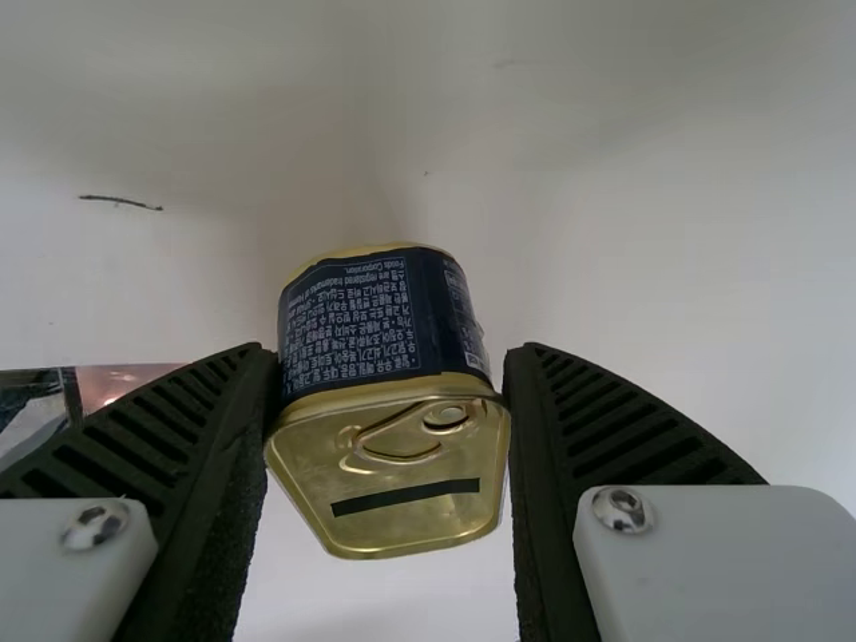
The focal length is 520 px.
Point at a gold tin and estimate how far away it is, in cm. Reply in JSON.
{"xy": [387, 467], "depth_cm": 12.2}
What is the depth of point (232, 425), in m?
0.095
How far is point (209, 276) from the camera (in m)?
0.172
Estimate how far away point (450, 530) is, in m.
0.137
